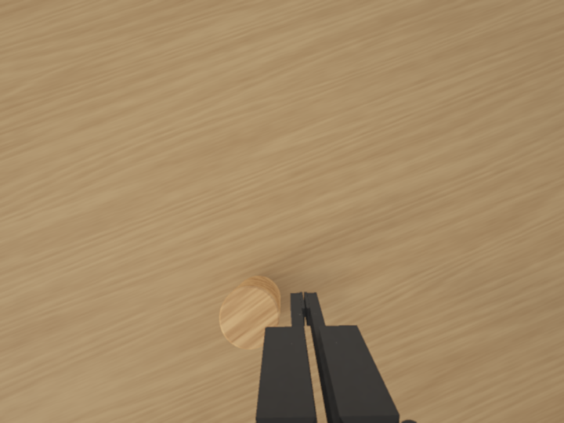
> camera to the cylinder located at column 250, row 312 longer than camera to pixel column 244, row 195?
no
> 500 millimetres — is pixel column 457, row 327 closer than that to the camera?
yes
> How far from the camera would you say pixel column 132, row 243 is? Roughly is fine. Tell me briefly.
Roughly 213 millimetres.
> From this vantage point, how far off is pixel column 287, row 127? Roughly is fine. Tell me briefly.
Its depth is about 229 millimetres.
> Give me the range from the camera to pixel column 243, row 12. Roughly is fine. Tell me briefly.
About 248 millimetres from the camera.
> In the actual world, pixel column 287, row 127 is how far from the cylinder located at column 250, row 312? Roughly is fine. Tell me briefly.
roughly 170 millimetres
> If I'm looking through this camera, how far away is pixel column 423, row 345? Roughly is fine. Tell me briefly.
It's about 199 millimetres away.
